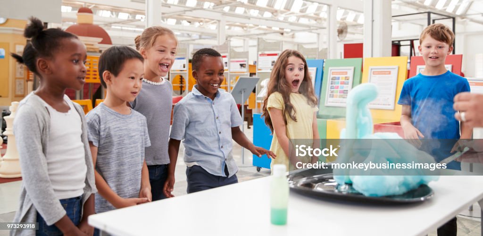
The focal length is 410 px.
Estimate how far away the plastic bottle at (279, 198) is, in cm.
103.6
